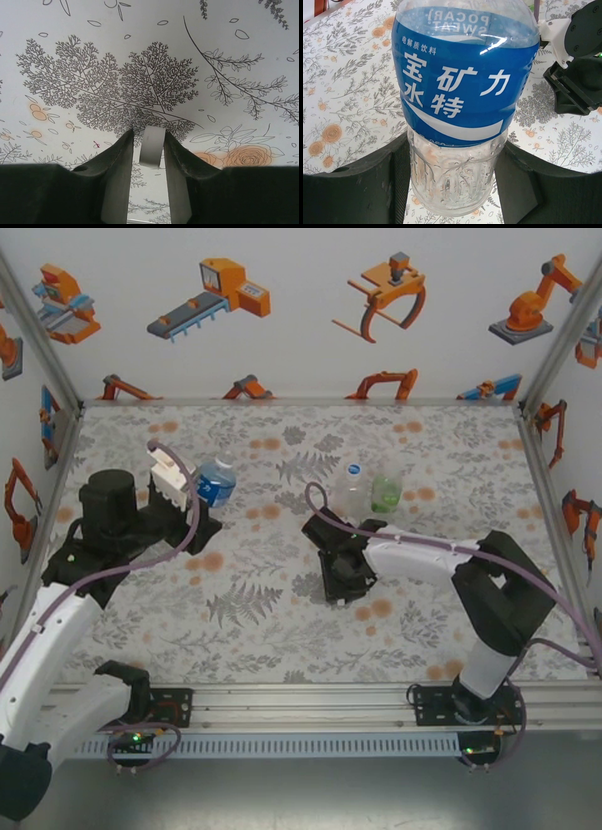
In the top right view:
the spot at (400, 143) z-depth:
11.6 cm
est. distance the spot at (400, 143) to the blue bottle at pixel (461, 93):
6.7 cm
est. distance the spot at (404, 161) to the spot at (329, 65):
41.4 cm
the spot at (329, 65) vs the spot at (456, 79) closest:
the spot at (456, 79)
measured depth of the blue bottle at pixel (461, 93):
6.7 cm
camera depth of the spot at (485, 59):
6.1 cm
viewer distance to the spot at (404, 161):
12.1 cm
